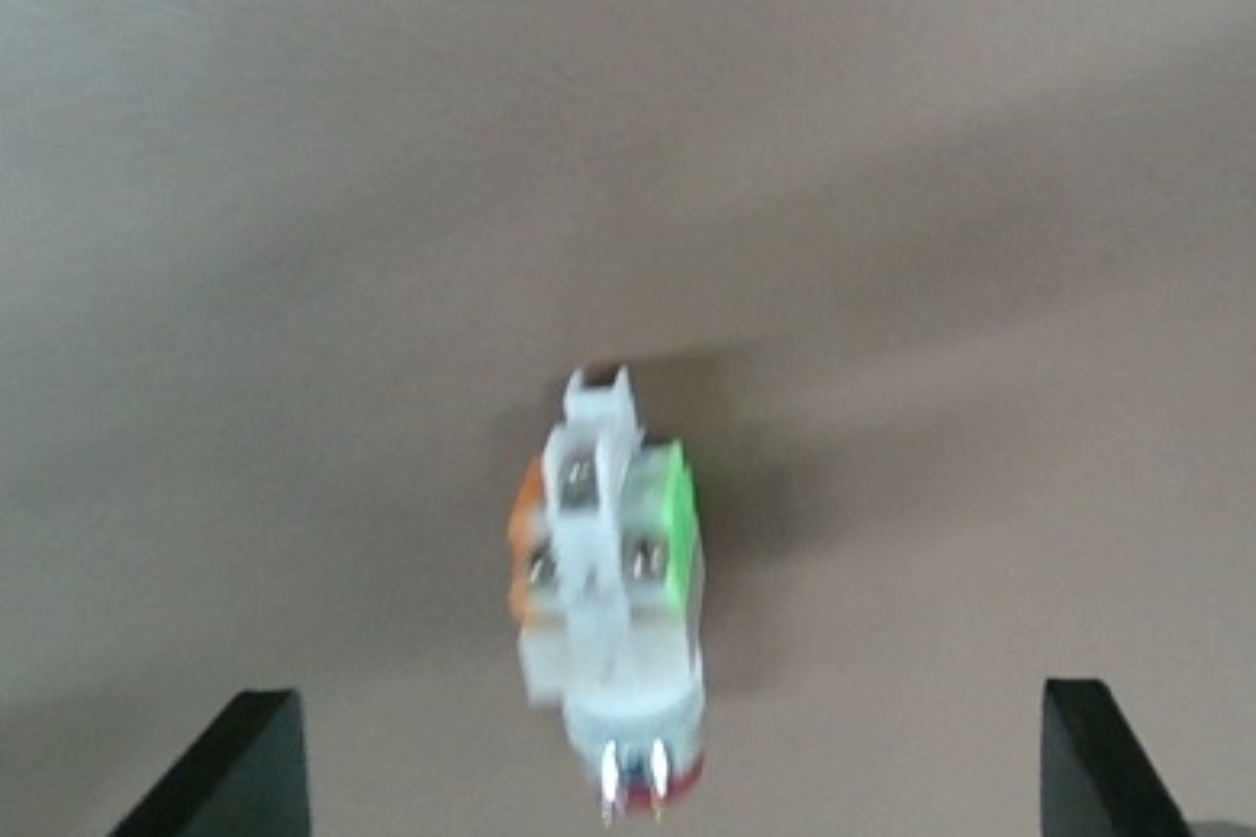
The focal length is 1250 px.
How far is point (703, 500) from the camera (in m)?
0.25
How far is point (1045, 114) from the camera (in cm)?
21.8
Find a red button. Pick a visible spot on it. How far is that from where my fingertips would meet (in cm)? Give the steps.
Where the fingertips would meet: pixel (682, 714), depth ≈ 16.4 cm
Red button: pixel (607, 584), depth ≈ 21.5 cm
Ahead = object depth − fingertip depth = 21.5 − 16.4 = 5.1 cm
Right of the fingertips ≈ -1.6 cm
Down from the fingertips ≈ -0.3 cm
Straight-line distance = √(ahead² + right² + down²) = √(5.1² + (-1.6)² + (-0.3)²) = 5.4 cm
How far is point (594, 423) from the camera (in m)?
0.22
